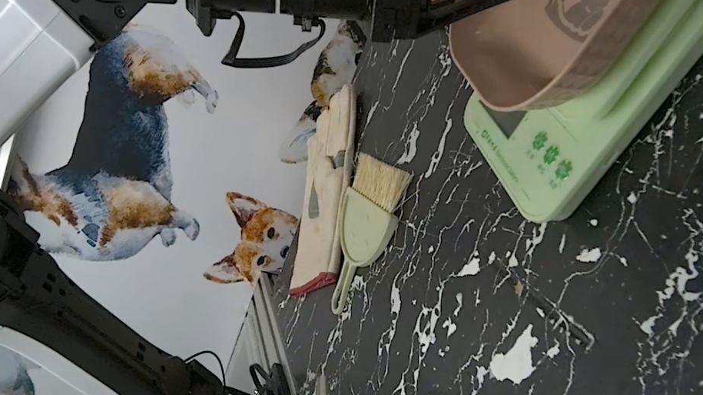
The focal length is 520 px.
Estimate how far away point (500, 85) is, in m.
0.290
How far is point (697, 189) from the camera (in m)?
0.238
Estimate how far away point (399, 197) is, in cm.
48.9
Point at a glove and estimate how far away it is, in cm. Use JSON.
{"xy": [330, 147], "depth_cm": 67.6}
